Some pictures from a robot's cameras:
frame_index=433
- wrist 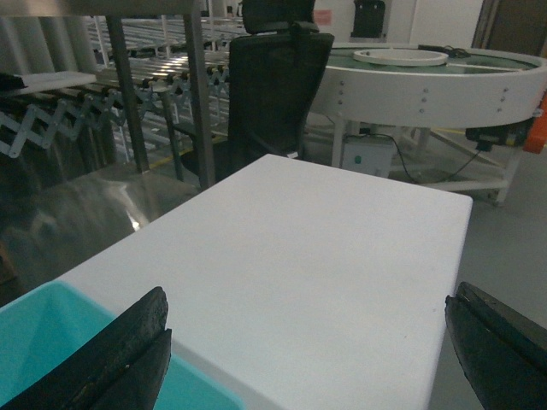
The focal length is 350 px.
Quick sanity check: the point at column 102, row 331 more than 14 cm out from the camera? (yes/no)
No
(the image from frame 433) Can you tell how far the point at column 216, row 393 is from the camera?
23.2 cm
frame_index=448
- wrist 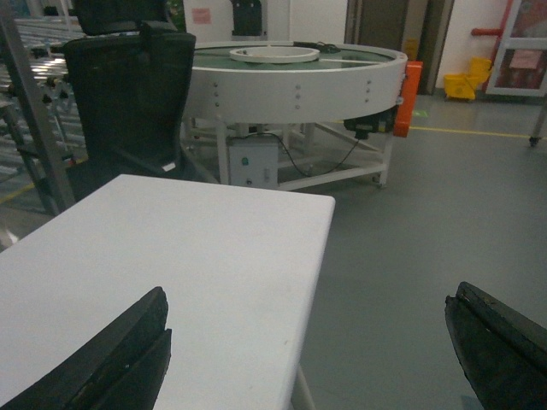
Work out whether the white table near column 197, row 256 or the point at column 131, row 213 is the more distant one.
The point at column 131, row 213
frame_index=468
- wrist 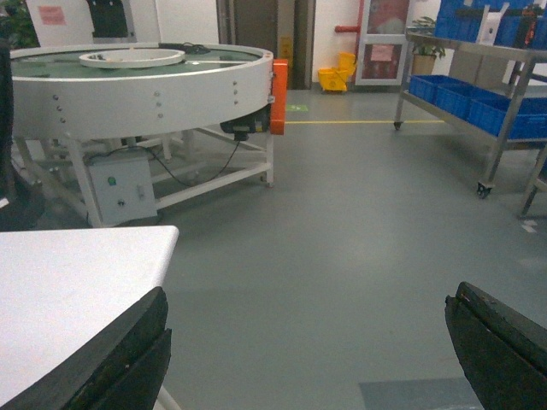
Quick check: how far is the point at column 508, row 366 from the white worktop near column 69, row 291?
50.8 cm
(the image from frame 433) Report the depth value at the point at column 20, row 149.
117.6 cm
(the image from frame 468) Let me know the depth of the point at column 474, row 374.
9.3 cm
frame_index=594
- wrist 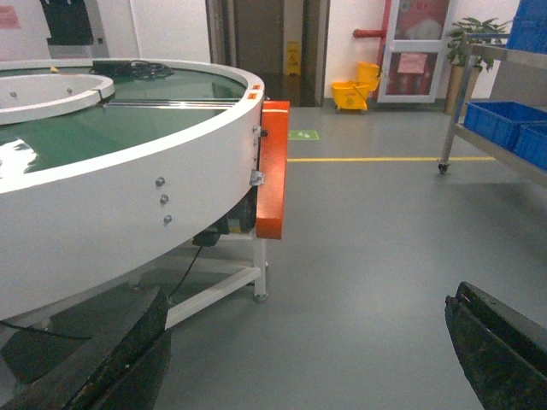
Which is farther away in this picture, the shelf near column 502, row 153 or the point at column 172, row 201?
The shelf near column 502, row 153
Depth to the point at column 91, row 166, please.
60.9 cm
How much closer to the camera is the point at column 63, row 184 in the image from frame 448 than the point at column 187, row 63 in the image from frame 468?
94.5 cm
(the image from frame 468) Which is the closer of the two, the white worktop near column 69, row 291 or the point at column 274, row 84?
The white worktop near column 69, row 291
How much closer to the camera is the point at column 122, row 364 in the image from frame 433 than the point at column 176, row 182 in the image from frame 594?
65.8 cm
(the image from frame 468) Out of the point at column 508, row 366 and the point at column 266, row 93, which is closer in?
The point at column 508, row 366
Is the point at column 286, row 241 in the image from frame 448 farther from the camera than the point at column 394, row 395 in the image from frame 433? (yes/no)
Yes
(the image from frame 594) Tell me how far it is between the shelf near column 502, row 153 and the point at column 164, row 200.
198.7 cm
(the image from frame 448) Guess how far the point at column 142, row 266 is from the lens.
51.3 cm
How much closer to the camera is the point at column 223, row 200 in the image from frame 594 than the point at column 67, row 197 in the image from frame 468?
102.2 cm
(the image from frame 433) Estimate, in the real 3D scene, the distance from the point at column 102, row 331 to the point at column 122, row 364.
0.9 cm
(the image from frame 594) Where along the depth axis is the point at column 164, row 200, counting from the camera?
72.1 cm
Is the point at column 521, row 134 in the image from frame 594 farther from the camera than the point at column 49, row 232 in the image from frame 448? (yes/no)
Yes
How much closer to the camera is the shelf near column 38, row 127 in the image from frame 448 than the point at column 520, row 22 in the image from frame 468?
104.3 cm
